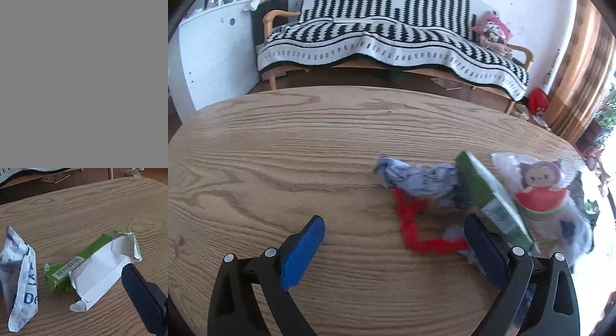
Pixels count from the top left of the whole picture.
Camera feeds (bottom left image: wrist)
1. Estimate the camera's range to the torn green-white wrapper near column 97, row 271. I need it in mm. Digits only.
188
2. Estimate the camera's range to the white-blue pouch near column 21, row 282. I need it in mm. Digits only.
158
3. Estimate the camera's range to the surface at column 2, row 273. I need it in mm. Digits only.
161
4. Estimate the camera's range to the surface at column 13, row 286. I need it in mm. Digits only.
165
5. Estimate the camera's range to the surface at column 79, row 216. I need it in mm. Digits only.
315
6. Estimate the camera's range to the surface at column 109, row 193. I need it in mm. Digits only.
372
